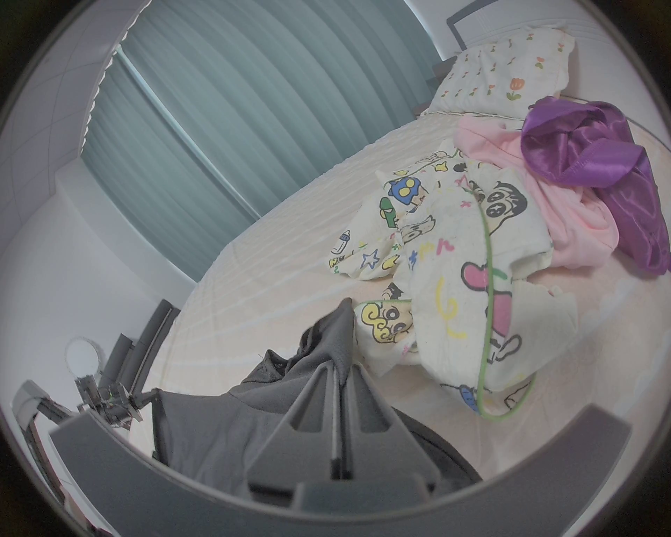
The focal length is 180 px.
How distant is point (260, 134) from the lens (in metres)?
1.031

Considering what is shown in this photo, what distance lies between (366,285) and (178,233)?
2268 mm

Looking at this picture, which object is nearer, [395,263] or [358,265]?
[395,263]

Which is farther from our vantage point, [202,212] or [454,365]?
[202,212]

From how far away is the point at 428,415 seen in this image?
9.9cm

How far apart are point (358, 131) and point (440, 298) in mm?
1339

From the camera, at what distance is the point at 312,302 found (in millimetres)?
258

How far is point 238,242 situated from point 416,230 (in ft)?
3.710

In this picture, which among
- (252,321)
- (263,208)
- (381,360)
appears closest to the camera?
(381,360)

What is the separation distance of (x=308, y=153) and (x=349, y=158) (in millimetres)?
482

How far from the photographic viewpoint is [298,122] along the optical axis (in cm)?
99.1

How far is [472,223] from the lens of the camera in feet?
0.267

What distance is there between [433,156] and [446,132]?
35.9 centimetres

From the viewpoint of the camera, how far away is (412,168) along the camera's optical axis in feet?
0.691

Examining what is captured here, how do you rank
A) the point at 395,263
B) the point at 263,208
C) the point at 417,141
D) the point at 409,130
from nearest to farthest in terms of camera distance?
1. the point at 395,263
2. the point at 417,141
3. the point at 409,130
4. the point at 263,208

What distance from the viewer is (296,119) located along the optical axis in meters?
0.979

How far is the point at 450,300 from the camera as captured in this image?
7.3 centimetres

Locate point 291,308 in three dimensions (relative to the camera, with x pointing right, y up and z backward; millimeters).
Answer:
(-68, -62, -277)

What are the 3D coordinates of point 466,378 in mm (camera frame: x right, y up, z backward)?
(58, -48, -61)

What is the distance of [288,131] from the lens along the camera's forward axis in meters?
1.033

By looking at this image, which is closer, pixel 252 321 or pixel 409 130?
pixel 252 321

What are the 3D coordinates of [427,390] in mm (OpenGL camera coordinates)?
(70, -91, -111)

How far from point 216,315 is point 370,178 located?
0.584m
